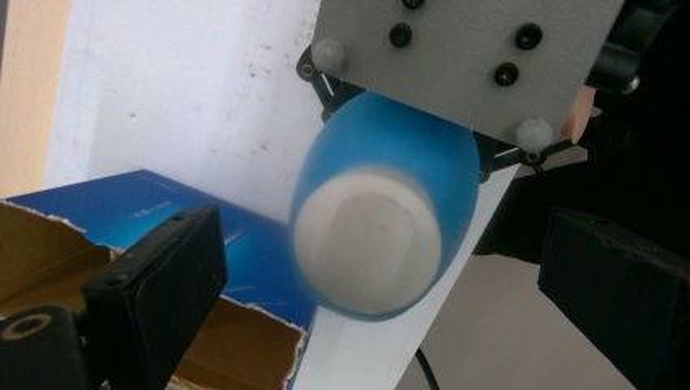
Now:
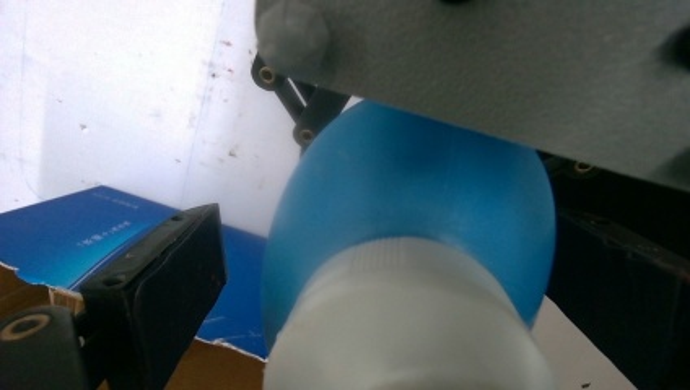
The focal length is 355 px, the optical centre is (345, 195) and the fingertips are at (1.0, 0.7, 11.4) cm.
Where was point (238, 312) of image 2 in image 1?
[265, 283]
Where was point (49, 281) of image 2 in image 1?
[111, 243]
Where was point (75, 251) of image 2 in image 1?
[128, 221]
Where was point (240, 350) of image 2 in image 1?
[269, 314]
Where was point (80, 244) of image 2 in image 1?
[131, 216]
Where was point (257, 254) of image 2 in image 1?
[282, 241]
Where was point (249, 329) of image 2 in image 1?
[276, 298]
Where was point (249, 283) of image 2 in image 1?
[275, 262]
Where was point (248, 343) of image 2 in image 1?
[276, 310]
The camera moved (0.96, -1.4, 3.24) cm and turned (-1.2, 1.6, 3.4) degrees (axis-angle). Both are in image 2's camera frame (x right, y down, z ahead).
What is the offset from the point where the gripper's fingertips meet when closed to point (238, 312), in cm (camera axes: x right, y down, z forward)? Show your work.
Match in image 1: (265, 283)
Lens distortion: small
Corrected for the turn = (265, 283) rotated by (1.2, -1.6, -3.4) degrees = (260, 281)
Disparity in y = 281 − 312 = -31 px
Pixels from centre = 281 − 195 = 86 px
Depth = (focal length × move down − pixels from centre × move ahead) / disparity = (355 × (-1.4) − 86 × 3.24) / (-31) = (-497 − 278.64) / (-31) = -775.64 / (-31) = 25.0 cm
Right of the camera = (x − centre x) × depth / focal length = (238 − 345) × 25.0 / 355 = -7.5 cm
Down from the camera = (y − centre y) × depth / focal length = (312 − 195) × 25.0 / 355 = 8.2 cm
From the fingertips = (right, down, depth) − fingertips = (-7.5, 8.2, 25.0) − (1.0, 0.7, 11.4) = (-8.5, 7.5, 13.6) cm
If I closed now, would that point be between the fingertips? no
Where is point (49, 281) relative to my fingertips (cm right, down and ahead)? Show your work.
Match in image 1: (111, 243)
Lens distortion: small
Corrected for the turn = (111, 243) rotated by (1.2, -1.6, -3.4) degrees = (100, 251)
Disparity in x = 100 − 49 = 51 px
Pixels from centre = 100 − 345 = -245 px
Depth = (focal length × move right − pixels from centre × move ahead) / disparity = (355 × 0.96 − (-245) × 3.24) / 51 = (340.8 − (-793.8)) / 51 = 1134.6 / 51 = 22.2 cm
Right of the camera ≈ -18.7 cm
Down from the camera ≈ 5.5 cm
From the fingertips = (right, down, depth) − fingertips = (-18.7, 5.5, 22.2) − (1.0, 0.7, 11.4) = (-19.7, 4.8, 10.8) cm
If I closed now, would that point be between the fingertips? no
